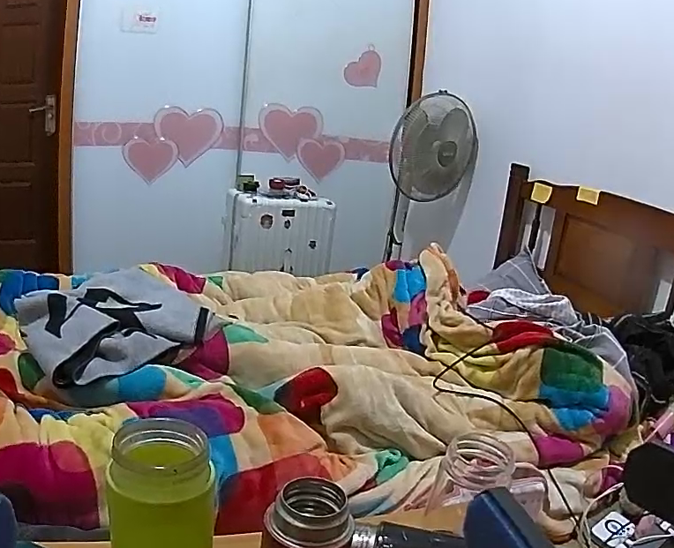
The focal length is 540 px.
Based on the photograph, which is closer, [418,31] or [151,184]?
[151,184]

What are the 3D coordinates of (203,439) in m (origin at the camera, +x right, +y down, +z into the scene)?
(-0.073, 0.091, 0.283)

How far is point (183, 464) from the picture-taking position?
263 millimetres

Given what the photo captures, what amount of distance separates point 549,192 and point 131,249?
5.403ft

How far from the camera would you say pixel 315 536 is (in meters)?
0.304

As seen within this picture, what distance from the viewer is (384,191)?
8.308ft

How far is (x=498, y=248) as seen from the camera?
1.909 m

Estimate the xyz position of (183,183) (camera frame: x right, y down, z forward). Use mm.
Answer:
(-632, -386, 2193)

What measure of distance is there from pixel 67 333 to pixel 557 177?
1.534 m

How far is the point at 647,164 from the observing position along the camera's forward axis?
1350mm

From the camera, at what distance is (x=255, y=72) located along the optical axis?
217.0 cm

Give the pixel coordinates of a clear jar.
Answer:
(479, 464)

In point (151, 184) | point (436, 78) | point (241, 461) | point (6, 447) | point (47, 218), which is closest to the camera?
point (6, 447)

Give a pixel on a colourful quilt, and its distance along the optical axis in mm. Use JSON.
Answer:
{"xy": [152, 386], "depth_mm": 756}

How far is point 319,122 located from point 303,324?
140.3 centimetres

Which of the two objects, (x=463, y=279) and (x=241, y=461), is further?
(x=463, y=279)

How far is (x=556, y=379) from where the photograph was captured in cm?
90.7

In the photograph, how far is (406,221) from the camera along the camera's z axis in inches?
100.74

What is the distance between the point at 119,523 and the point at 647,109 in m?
1.609
